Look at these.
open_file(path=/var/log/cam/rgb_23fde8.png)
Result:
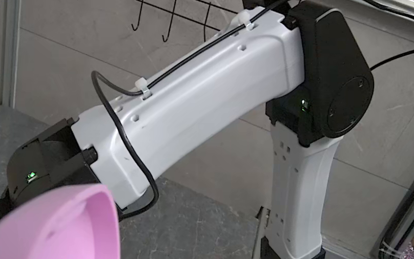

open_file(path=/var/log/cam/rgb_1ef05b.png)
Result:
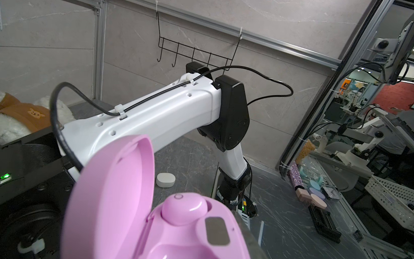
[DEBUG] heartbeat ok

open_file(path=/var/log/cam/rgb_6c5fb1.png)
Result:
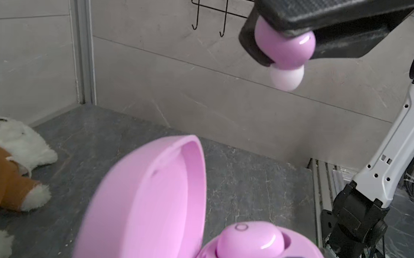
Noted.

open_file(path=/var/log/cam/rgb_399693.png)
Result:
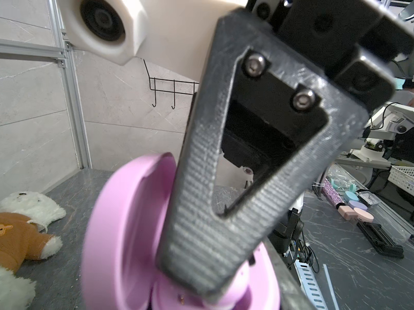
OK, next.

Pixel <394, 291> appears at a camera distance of 41 cm.
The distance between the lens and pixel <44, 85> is 61 cm.
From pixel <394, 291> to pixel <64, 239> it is 83 cm.
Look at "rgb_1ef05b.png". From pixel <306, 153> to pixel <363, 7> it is 59 cm.
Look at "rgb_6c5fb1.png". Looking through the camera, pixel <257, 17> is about 8 cm away.
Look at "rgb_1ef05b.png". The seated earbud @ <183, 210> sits 7 cm from the camera.
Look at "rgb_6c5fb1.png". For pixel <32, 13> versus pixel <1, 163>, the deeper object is pixel <32, 13>.
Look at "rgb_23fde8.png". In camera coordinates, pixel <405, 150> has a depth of 73 cm.
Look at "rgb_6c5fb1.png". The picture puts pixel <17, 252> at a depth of 44 cm.
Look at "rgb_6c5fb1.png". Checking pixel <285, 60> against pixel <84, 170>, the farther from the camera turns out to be pixel <84, 170>.
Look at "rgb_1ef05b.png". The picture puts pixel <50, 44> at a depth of 59 cm.
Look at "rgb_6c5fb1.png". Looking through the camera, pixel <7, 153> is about 51 cm away.
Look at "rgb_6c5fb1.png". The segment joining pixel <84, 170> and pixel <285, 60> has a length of 60 cm.
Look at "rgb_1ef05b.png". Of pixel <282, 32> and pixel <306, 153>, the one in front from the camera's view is pixel <282, 32>.
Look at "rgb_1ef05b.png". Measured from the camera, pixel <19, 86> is 54 cm away.
